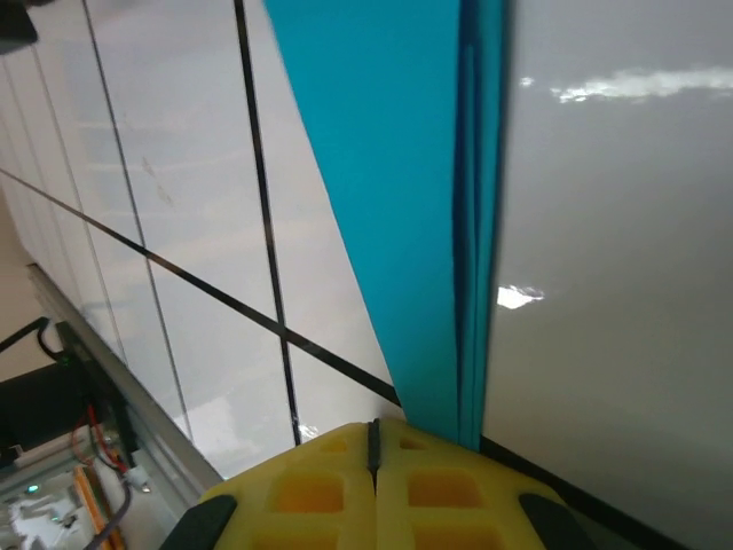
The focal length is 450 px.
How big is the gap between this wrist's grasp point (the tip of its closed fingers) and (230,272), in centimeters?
6.5

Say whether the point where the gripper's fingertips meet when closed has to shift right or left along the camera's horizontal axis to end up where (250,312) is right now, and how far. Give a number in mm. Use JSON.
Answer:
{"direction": "left", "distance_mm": 34}

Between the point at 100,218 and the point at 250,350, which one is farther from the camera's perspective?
the point at 100,218

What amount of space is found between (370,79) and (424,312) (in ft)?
0.121

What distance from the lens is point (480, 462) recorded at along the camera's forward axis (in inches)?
2.80

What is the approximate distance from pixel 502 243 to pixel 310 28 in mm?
45

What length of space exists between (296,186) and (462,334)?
4.5 centimetres

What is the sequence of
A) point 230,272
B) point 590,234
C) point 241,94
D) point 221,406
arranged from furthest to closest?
point 221,406
point 230,272
point 241,94
point 590,234

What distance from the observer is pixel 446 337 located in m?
0.073

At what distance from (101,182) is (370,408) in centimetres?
17.4

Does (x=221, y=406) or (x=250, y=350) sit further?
(x=221, y=406)

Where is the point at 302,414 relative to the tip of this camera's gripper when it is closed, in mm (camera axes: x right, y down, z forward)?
(-19, 2, 28)

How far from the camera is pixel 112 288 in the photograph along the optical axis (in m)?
0.250

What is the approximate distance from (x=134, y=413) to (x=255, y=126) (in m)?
0.282

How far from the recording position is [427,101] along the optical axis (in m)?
0.061

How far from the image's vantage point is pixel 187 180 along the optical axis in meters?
0.131

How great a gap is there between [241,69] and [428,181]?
0.178ft

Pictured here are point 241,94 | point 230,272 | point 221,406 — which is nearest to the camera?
point 241,94

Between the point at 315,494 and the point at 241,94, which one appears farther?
the point at 241,94

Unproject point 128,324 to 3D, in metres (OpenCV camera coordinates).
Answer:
(-0.131, 0.025, 0.248)

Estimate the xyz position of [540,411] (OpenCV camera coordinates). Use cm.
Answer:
(2.5, 1.9, 6.5)

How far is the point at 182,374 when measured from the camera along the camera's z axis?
19.7 cm

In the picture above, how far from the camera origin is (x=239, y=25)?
8.9 cm

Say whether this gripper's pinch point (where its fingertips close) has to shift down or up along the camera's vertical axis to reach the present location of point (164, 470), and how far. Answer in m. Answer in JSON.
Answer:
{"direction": "down", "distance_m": 0.087}

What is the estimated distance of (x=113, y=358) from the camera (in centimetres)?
31.7

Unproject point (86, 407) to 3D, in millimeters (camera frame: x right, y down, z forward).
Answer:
(-239, 109, 384)

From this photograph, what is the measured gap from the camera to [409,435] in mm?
81
